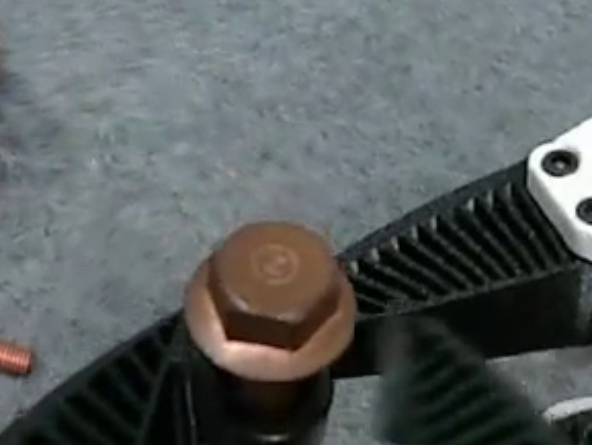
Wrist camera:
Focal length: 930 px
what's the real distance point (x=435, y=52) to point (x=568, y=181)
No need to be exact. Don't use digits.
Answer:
Thirty-five centimetres
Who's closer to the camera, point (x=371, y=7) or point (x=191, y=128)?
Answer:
Point (x=191, y=128)
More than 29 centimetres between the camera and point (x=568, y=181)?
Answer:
No
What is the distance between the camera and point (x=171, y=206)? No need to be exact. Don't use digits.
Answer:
Thirty-nine centimetres
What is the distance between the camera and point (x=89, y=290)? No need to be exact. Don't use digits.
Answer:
Thirty-five centimetres
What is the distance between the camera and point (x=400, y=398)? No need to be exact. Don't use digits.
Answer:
Eleven centimetres
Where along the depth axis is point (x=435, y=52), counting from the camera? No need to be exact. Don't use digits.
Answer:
Fifty centimetres
